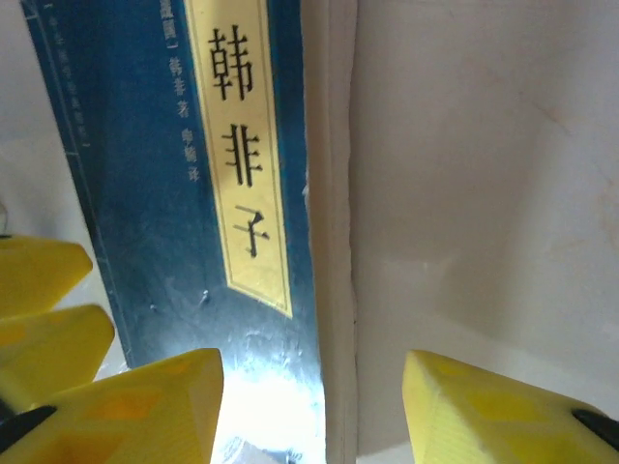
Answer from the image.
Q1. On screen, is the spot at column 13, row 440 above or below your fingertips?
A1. In the photo, the spot at column 13, row 440 is below the fingertips.

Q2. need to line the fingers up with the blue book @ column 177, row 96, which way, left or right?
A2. The blue book @ column 177, row 96? left.

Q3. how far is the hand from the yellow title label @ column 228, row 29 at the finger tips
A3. The yellow title label @ column 228, row 29 is 3.3 inches away.

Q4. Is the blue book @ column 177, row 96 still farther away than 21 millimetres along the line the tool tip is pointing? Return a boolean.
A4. true

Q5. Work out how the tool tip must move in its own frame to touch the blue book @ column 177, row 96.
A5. Move the gripper 1.5 inches left, 2.3 inches up and 1.7 inches forward.

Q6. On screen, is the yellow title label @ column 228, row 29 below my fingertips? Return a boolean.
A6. False.

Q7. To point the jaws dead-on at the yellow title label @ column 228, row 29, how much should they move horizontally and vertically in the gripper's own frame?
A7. Go 0.8 inches left and 3.0 inches up.

